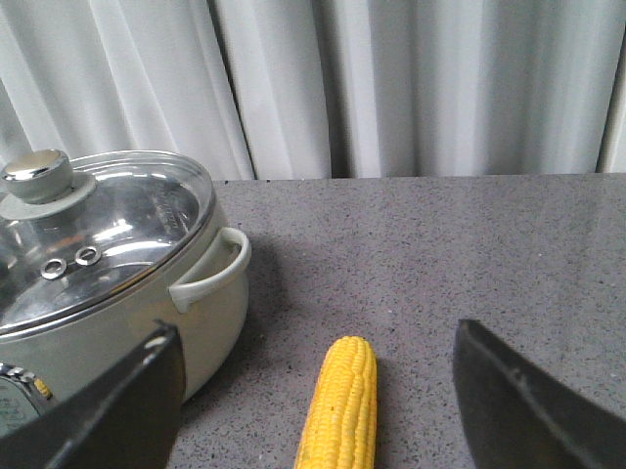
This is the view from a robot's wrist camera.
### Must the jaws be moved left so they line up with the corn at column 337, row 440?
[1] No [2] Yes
1

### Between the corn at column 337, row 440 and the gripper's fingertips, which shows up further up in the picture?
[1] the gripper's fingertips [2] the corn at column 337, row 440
1

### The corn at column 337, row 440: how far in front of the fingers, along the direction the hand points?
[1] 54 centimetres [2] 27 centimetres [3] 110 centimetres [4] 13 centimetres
4

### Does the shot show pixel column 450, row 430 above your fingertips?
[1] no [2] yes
1

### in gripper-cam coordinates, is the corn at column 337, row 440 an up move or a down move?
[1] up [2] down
2

